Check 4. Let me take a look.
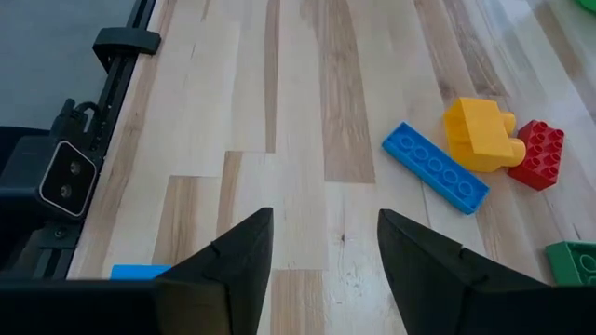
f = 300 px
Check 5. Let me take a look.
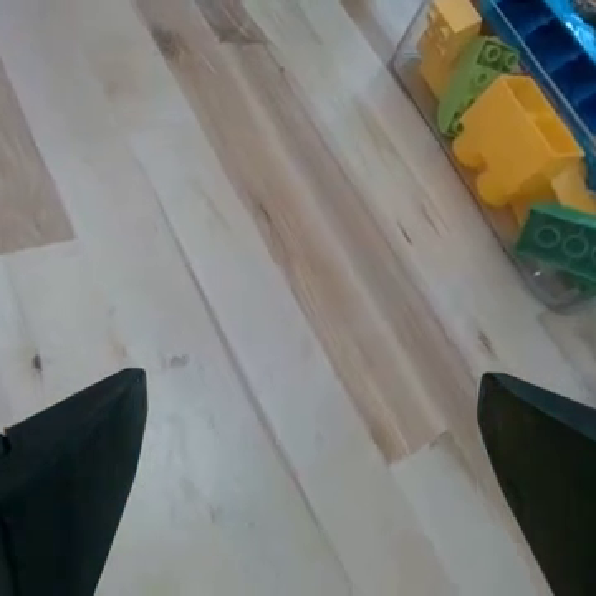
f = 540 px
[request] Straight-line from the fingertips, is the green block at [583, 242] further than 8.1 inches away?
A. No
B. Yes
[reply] B
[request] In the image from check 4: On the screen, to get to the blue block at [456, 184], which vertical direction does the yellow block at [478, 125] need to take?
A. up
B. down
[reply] B
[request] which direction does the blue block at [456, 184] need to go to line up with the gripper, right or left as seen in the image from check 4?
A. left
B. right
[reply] A
